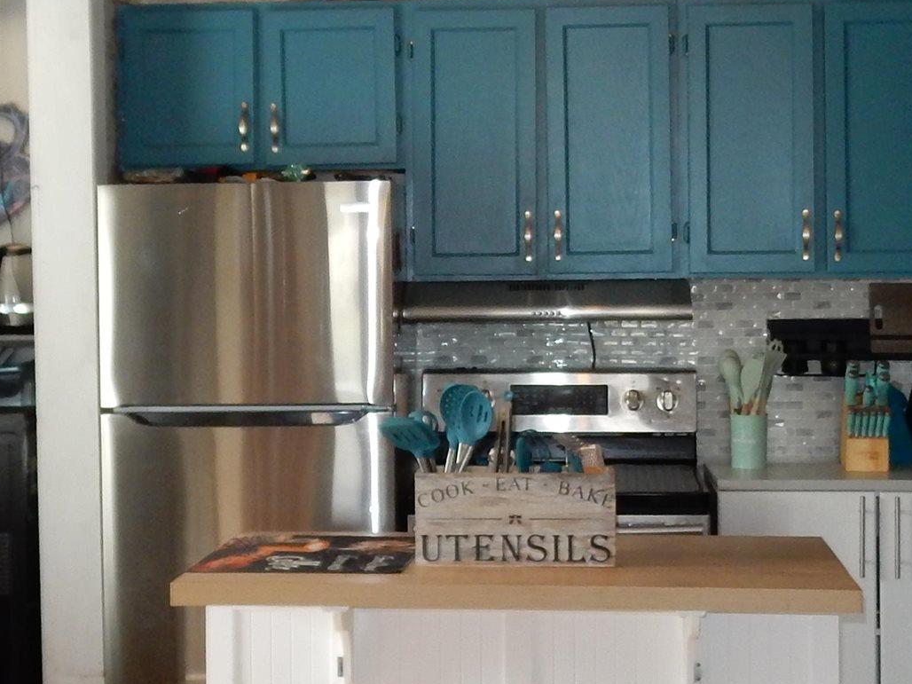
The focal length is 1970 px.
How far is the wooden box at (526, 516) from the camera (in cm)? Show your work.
Opposite edges: (413, 516), (616, 516)
Actual size ≈ 38.1 cm
Size in the image = 616 − 413 = 203 px
Depth = focal length × actual size / size in the image = 1970 × 38.1 / 203 = 369.7 cm
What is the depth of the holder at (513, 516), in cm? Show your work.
Opposite edges: (413, 516), (616, 516)
Actual size ≈ 38.0 cm
Size in the image = 616 − 413 = 203 px
Depth = focal length × actual size / size in the image = 1970 × 38.0 / 203 = 368.8 cm
